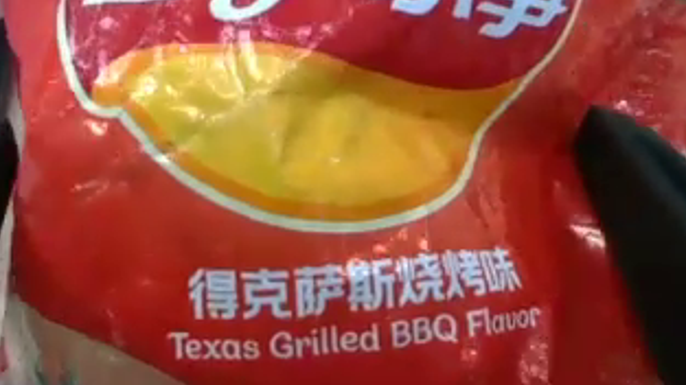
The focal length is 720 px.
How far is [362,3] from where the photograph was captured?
9.0cm

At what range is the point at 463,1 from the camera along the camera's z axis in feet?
0.30

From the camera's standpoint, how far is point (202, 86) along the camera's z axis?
0.09 meters

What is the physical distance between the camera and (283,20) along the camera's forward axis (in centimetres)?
8.8

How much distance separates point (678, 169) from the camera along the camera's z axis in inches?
4.12

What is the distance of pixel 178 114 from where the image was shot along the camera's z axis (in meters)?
0.08

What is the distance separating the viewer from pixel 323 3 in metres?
0.09
